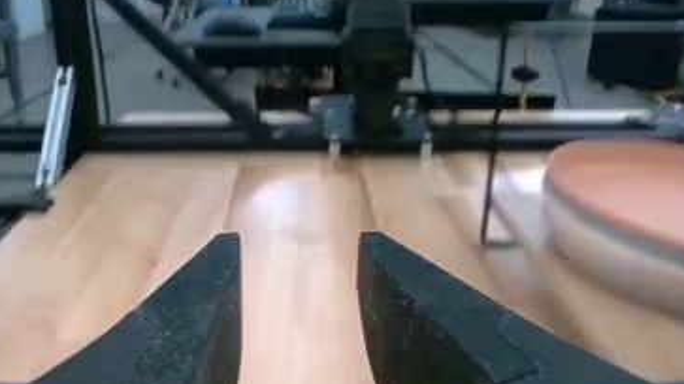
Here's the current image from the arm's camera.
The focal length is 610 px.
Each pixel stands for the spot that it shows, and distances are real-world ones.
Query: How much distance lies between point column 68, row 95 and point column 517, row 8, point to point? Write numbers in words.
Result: Eighty-three centimetres.
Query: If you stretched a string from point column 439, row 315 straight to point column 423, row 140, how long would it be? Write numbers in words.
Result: Sixty-six centimetres.
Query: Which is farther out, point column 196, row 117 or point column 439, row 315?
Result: Point column 196, row 117.
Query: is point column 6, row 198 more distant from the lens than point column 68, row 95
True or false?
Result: False.
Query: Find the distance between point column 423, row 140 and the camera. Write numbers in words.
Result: Seventy-three centimetres.
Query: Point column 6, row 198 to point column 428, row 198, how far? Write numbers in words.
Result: Forty-one centimetres.
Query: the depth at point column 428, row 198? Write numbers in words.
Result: Sixty-two centimetres.
